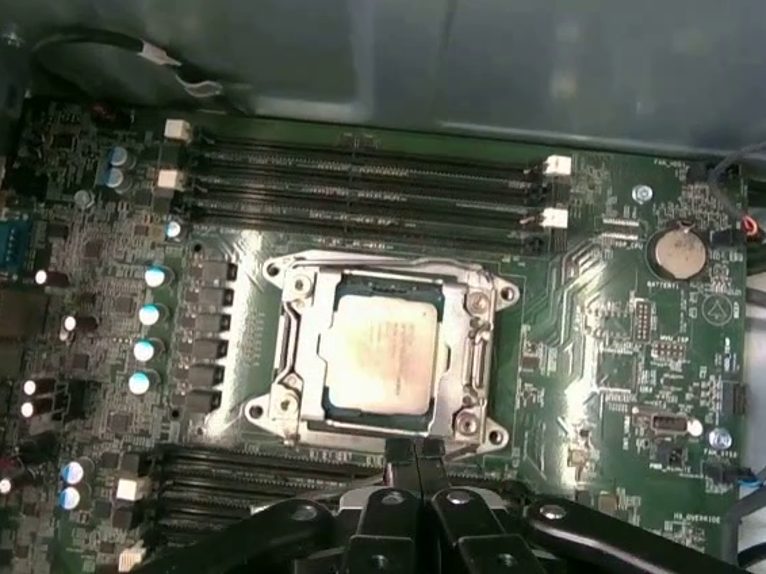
The width across the coin battery works out to 2.4 centimetres.
The photo places the cpu cover at a depth of 20.7 centimetres.
The coin battery at (681, 251) lies at a distance from the green motherboard at (628, 332) of about 3.8 centimetres.
Looking through the camera, the coin battery is about 21.0 centimetres away.
